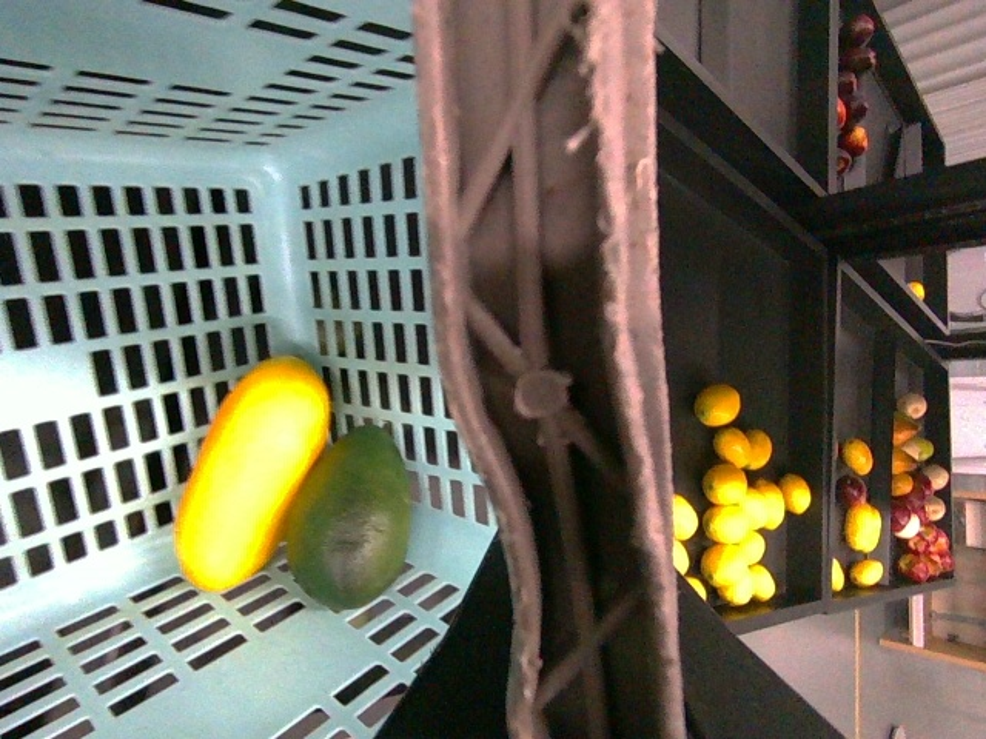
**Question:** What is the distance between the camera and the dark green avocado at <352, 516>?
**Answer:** 28.1 centimeters

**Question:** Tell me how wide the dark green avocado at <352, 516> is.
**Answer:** 5.7 centimeters

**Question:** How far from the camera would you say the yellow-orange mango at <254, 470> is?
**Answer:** 27.7 centimeters

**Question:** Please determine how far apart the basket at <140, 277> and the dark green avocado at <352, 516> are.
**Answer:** 14.7 centimeters

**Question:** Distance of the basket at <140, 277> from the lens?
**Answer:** 28.1 centimeters

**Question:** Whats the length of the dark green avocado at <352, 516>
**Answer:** 9.0 centimeters

